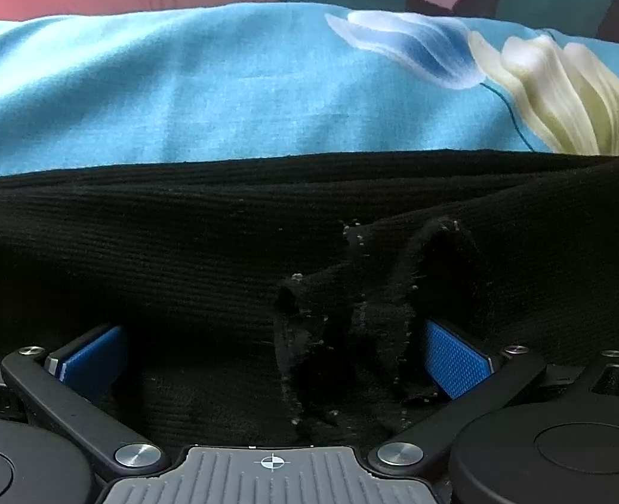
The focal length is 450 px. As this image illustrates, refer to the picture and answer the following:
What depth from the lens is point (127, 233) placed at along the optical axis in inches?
5.75

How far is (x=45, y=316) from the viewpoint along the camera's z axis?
0.455 feet

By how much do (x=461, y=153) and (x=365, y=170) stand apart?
4.5 centimetres

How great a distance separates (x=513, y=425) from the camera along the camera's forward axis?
0.223 ft

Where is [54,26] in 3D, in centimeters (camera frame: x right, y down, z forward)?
(-15.3, -13.6, 21.1)

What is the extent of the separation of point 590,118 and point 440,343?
181 millimetres

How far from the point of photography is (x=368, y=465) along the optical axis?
0.217 feet

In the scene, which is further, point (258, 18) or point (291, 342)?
point (258, 18)

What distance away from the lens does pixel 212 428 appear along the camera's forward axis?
0.127m

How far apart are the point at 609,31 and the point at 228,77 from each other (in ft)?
2.727

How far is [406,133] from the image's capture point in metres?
0.191

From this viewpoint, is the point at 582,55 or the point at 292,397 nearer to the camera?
the point at 292,397

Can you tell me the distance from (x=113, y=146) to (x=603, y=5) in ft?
2.790

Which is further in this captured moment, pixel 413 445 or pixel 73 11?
pixel 73 11

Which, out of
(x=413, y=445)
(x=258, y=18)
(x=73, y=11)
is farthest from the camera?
(x=73, y=11)

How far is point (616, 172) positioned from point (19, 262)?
0.862 feet

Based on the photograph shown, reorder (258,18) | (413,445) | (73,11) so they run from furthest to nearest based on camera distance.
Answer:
(73,11), (258,18), (413,445)

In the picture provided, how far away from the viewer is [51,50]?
0.638ft

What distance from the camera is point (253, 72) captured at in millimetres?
199

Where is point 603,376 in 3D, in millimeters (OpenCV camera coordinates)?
(70, 30, 86)

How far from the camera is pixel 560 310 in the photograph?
154 millimetres

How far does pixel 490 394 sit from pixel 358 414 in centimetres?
6.0

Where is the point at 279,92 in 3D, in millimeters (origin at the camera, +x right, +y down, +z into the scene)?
(-13, -73, 195)
